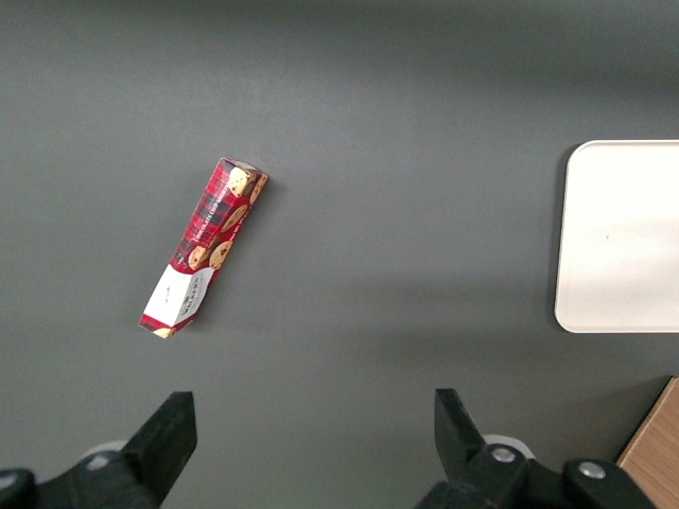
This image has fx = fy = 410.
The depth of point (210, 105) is 50.7cm.
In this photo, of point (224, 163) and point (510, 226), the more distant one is point (510, 226).
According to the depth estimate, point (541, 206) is 54.0cm from the camera.
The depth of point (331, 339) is 56.7cm.
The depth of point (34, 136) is 50.8cm.
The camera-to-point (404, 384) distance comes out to 58.3cm.
